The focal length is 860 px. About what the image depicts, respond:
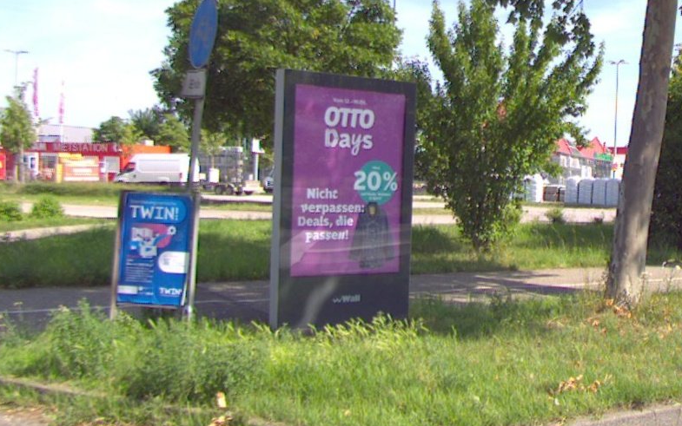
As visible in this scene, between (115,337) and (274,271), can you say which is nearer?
(115,337)

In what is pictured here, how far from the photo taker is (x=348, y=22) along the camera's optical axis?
77.5 feet

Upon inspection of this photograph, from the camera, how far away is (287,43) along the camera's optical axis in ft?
80.8

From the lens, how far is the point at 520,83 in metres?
17.0

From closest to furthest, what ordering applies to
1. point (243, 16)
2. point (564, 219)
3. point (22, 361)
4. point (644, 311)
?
point (22, 361) → point (644, 311) → point (243, 16) → point (564, 219)

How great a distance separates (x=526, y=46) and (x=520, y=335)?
34.0 ft

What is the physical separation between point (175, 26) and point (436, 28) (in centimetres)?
906

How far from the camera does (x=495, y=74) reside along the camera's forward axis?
49.6 feet

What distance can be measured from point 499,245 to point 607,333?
9885mm

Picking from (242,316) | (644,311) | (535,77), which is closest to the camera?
(644,311)

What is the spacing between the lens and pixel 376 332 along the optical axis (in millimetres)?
6887

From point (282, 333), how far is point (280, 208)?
1.57 metres

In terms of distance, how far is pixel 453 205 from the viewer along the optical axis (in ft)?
54.9

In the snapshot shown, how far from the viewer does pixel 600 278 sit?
27.0ft

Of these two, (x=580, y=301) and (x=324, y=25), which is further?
(x=324, y=25)

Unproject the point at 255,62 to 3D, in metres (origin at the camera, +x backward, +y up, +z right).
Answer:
(-20.20, 3.30, -1.85)

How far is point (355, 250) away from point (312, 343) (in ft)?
4.45

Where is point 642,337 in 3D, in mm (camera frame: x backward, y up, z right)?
(-7032, -1023, 2558)

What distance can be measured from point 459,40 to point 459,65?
232 centimetres

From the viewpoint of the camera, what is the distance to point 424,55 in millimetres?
16822

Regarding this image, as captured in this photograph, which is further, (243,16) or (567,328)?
(243,16)

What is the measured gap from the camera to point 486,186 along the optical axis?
1625 centimetres

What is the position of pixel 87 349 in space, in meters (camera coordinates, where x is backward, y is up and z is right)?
(-6.19, -0.88, -1.65)
